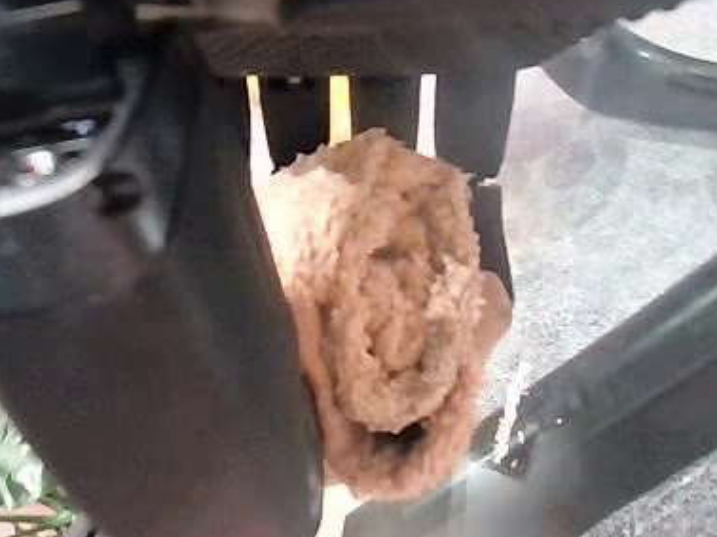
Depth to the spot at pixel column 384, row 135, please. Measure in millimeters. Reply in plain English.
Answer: The range from the camera to the spot at pixel column 384, row 135 is 94 millimetres.
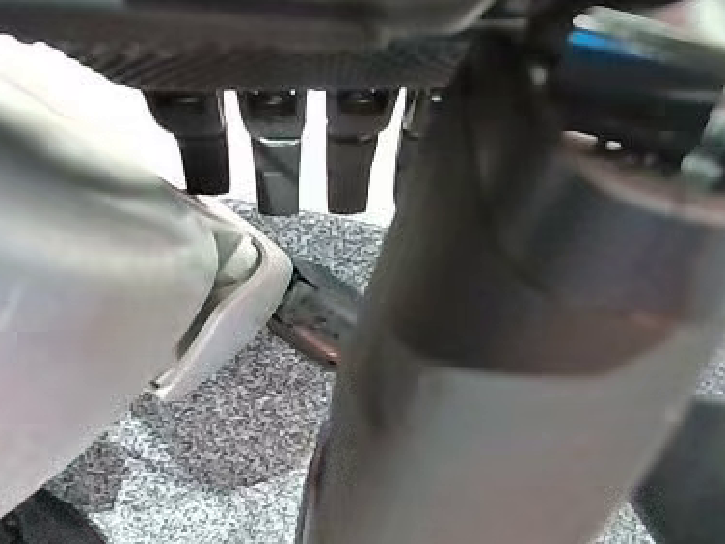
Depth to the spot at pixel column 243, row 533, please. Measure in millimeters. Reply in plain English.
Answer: The range from the camera to the spot at pixel column 243, row 533 is 518 millimetres.
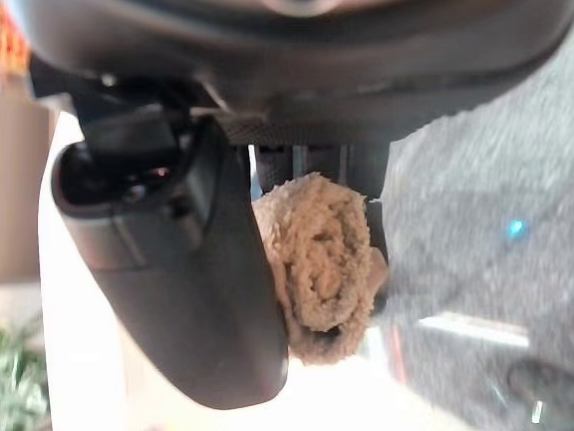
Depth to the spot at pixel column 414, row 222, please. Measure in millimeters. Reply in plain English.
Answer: The range from the camera to the spot at pixel column 414, row 222 is 502 millimetres.
